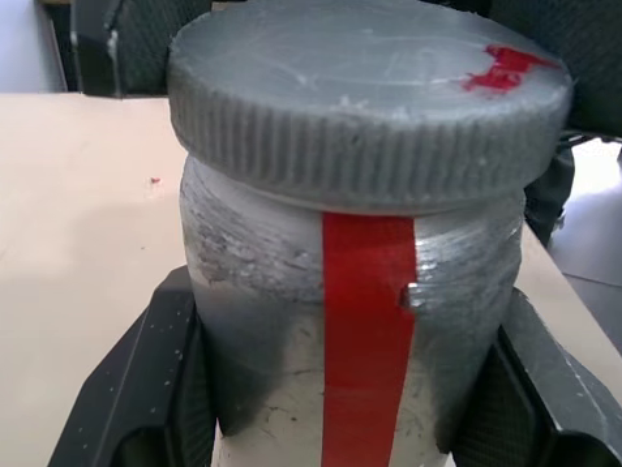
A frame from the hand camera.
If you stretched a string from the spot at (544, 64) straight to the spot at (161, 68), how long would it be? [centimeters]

Around 4.5 cm.

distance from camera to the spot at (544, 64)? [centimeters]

Around 6.3 cm.

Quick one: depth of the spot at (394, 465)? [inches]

Around 2.8 in.

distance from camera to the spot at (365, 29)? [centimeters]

Around 6.7 cm.

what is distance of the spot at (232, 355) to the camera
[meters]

Around 0.066 m.

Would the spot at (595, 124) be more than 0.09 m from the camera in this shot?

No.

